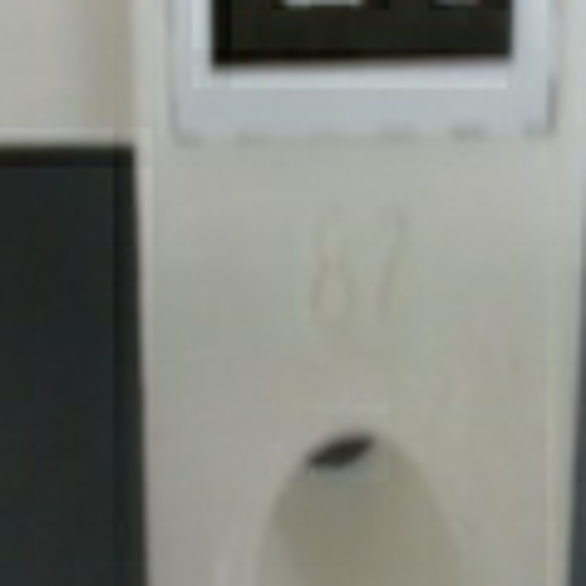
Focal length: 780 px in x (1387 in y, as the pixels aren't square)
distance from camera to the spot at (27, 553) ... 19.0 centimeters.
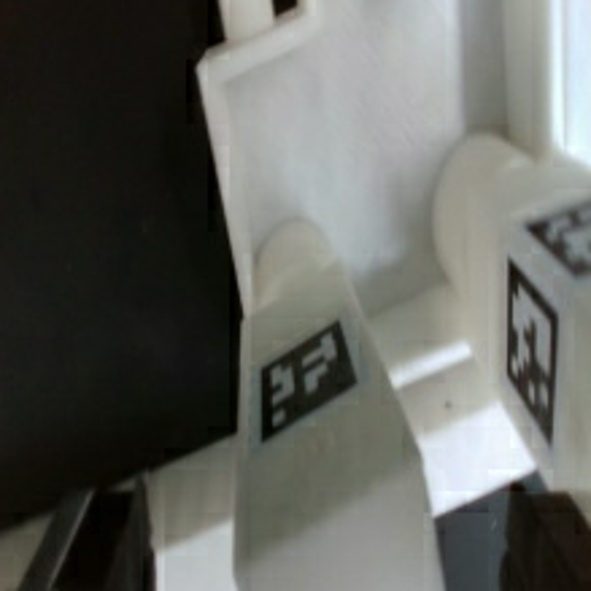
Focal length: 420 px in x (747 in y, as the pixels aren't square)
distance from camera to the spot at (549, 344) ... 9.6 centimeters.
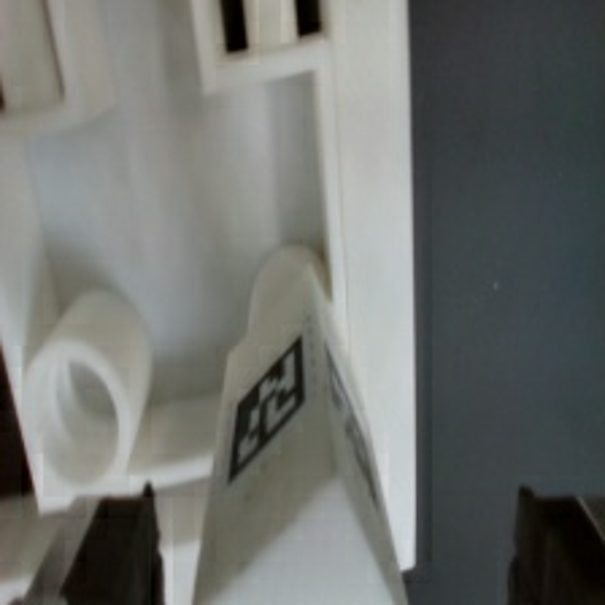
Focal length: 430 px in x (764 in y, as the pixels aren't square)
distance from camera to the spot at (276, 276) ... 14.3 centimeters.
